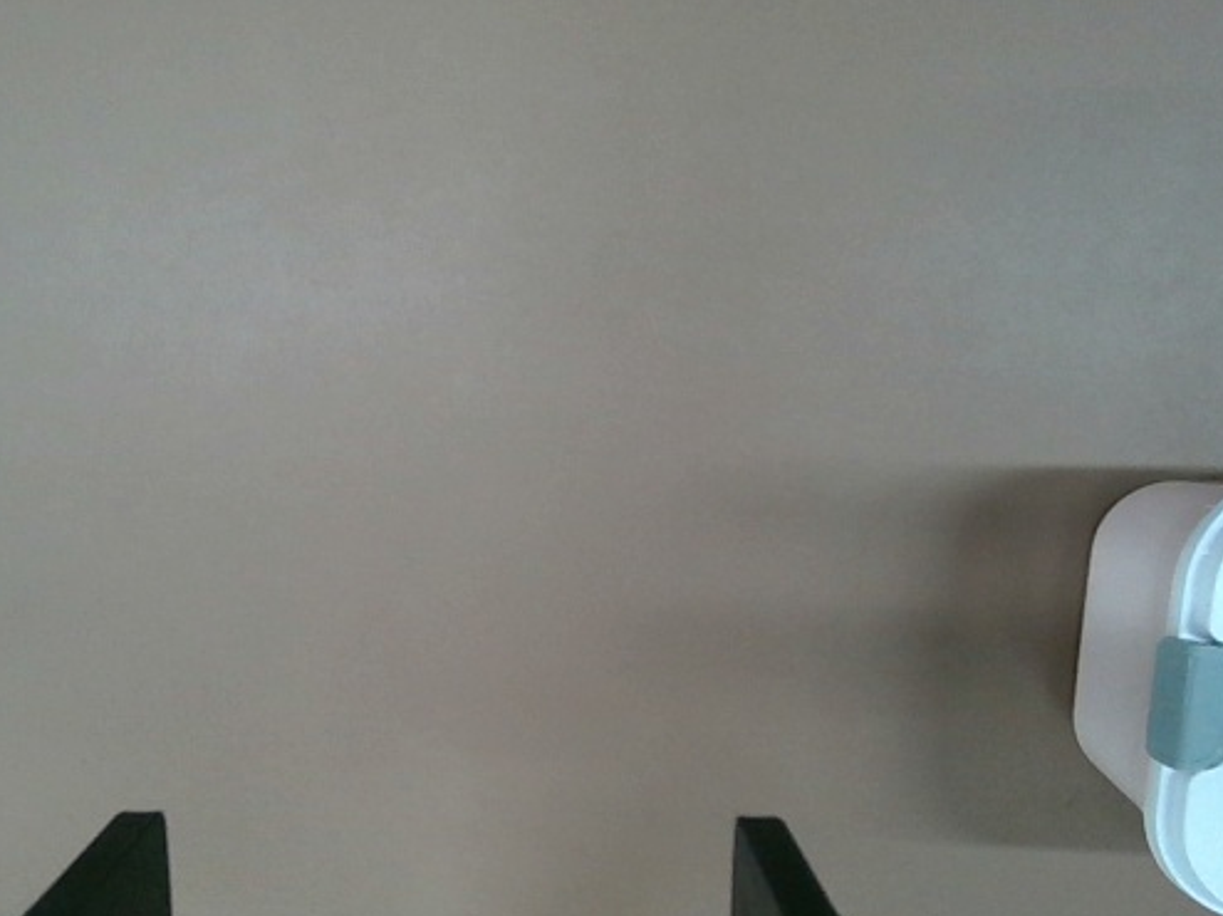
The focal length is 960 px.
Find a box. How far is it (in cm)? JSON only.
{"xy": [1197, 694], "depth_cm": 46.6}
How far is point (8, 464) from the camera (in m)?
0.659
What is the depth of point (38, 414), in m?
0.653
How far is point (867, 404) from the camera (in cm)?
61.5
